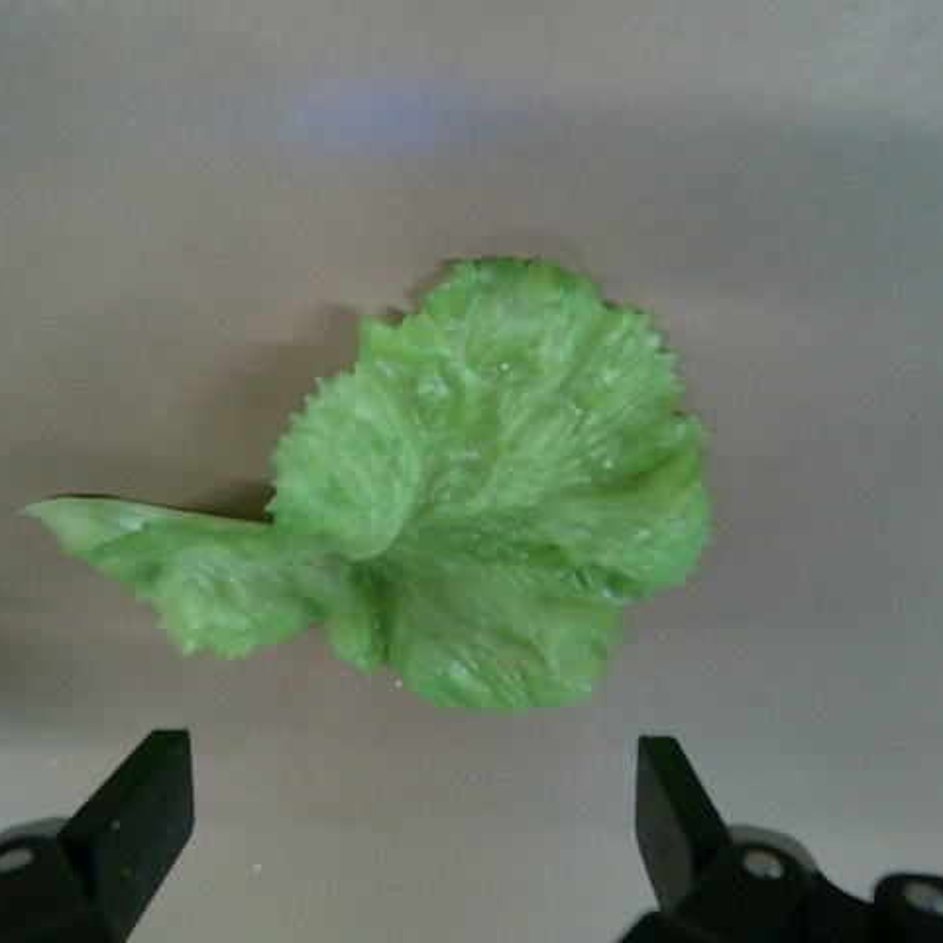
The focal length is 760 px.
(1) Lining up with the lettuce at pixel column 486, row 494 — what's the left/right and up/down move for the gripper?
a. 1 centimetre right / 5 centimetres down b. 1 centimetre right / 5 centimetres up
Solution: b
(2) What is the depth gap between the gripper fingertips and the lettuce at pixel column 486, row 494, along the approach direction only? No need to be exact.
Solution: 3 centimetres
